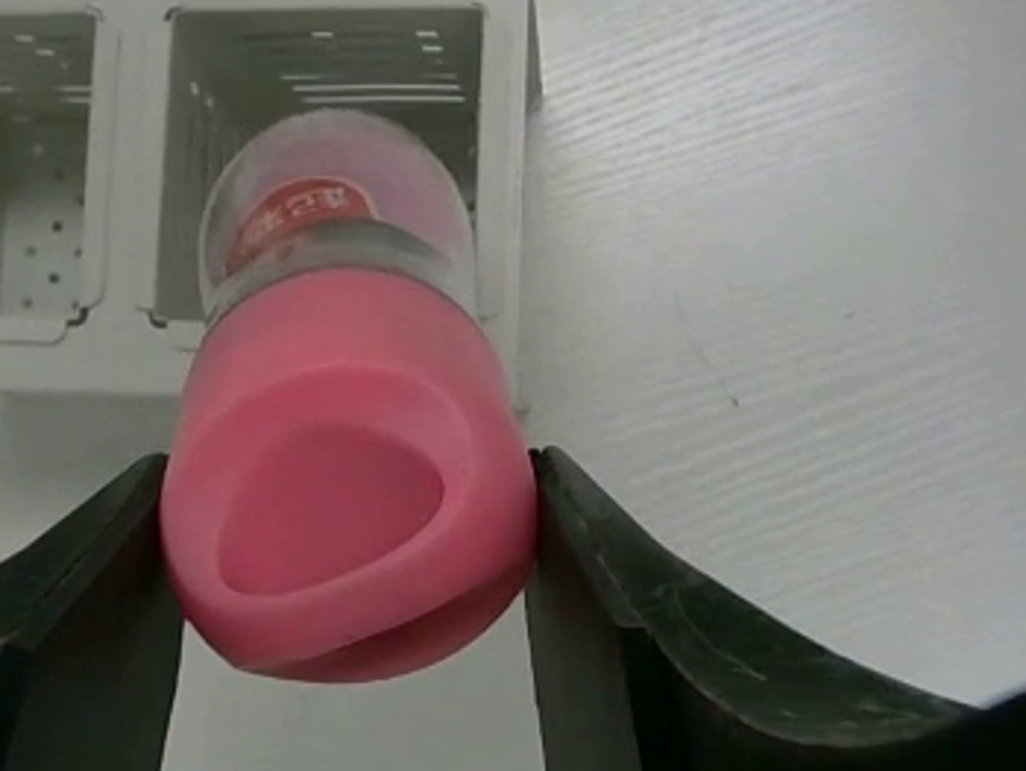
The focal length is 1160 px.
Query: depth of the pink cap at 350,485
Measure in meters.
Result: around 0.123 meters
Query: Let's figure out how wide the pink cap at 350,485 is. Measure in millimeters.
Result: around 40 millimeters
